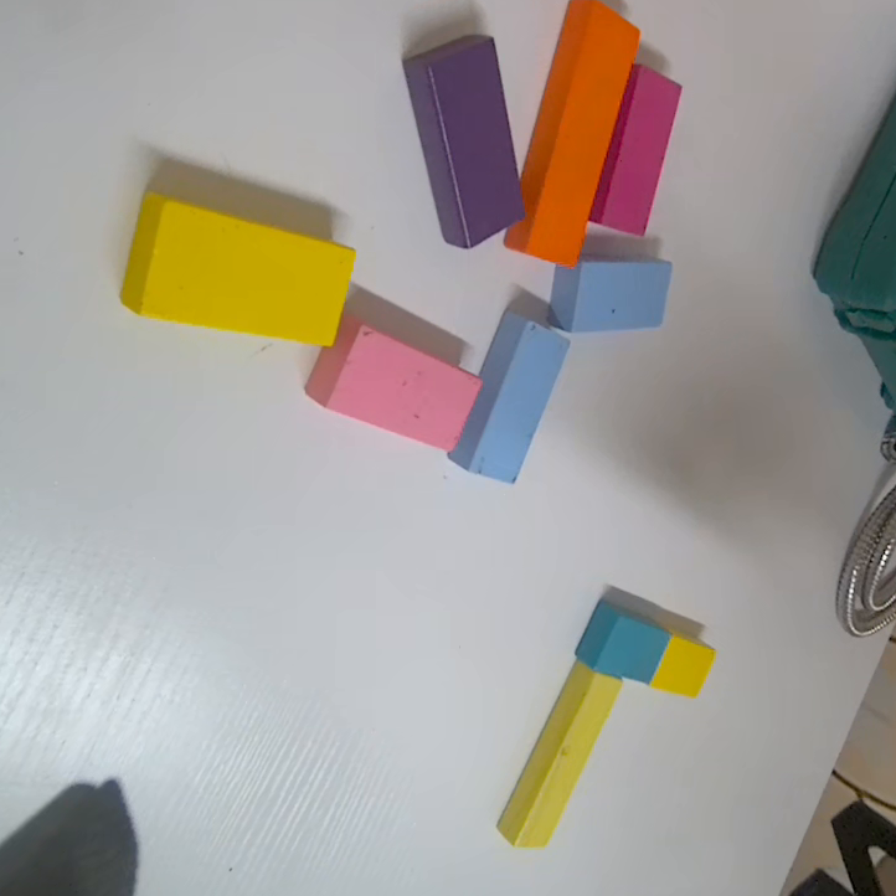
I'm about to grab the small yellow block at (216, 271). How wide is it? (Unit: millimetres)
29 millimetres
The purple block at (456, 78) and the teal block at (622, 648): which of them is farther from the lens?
The teal block
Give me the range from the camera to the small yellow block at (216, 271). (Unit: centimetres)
22.7 centimetres
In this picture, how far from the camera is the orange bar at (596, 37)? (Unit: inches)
11.9 inches
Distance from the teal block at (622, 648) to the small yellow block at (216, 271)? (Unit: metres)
0.289 metres
